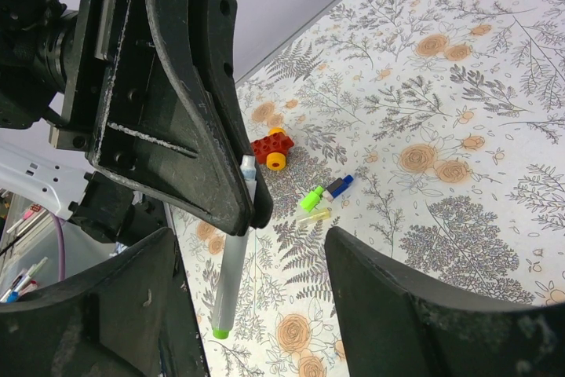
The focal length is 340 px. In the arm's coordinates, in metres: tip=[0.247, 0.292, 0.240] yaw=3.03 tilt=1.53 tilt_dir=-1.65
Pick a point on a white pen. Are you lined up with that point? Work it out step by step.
White pen: pixel (232, 275)
Where the gripper would land if it went straight down: (249, 234)
Gap right in the picture ≈ -0.009 m
Gap up in the picture ≈ -0.017 m
Picture right, in the arm's axes = (cos(yaw), sin(yaw)) = (cos(3.03), sin(3.03)) = (-0.994, 0.111)
Picture up, in the arm's axes = (-sin(yaw), cos(yaw)) = (-0.111, -0.994)
Move = gap right × picture right + gap up × picture up = -0.009 × (-0.994, 0.111) + (-0.017) × (-0.111, -0.994) = (0.011, 0.016) m
Goal = tip + move = (0.247, 0.292) + (0.011, 0.016) = (0.258, 0.308) m
Length of the move = √(0.011² + 0.016²) = 0.019 m
Lined up (within 0.02 m)? 0.019 < 0.02, so yes
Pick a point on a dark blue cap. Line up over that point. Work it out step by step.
Dark blue cap: pixel (340, 186)
Where the gripper would land if it went straight down: (249, 234)
Gap right in the picture ≈ -0.014 m, ignoring height (the point only appears right of the landing spot because of the viewpoint)
Gap up in the picture ≈ 0.177 m
Picture right, in the arm's axes = (cos(yaw), sin(yaw)) = (cos(3.03), sin(3.03)) = (-0.994, 0.111)
Picture up, in the arm's axes = (-sin(yaw), cos(yaw)) = (-0.111, -0.994)
Move = gap right × picture right + gap up × picture up = -0.014 × (-0.994, 0.111) + 0.177 × (-0.111, -0.994) = (-0.006, -0.177) m
Goal = tip + move = (0.247, 0.292) + (-0.006, -0.177) = (0.241, 0.115) m
Length of the move = √((-0.006)² + (-0.177)²) = 0.177 m
Lined up already (within 0.02 m)? 0.177 ≥ 0.02, so no
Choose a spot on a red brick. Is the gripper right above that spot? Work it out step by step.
Red brick: pixel (273, 145)
Where the gripper would land if it went straight down: (249, 234)
Gap right in the picture ≈ -0.089 m, ignoring height (the point only appears right of the landing spot because of the viewpoint)
Gap up in the picture ≈ 0.267 m
Picture right, in the arm's axes = (cos(yaw), sin(yaw)) = (cos(3.03), sin(3.03)) = (-0.994, 0.111)
Picture up, in the arm's axes = (-sin(yaw), cos(yaw)) = (-0.111, -0.994)
Move = gap right × picture right + gap up × picture up = -0.089 × (-0.994, 0.111) + 0.267 × (-0.111, -0.994) = (0.059, -0.275) m
Goal = tip + move = (0.247, 0.292) + (0.059, -0.275) = (0.306, 0.017) m
Length of the move = √(0.059² + (-0.275)²) = 0.281 m
Lined up (within 0.02 m)? 0.281 ≥ 0.02, so no
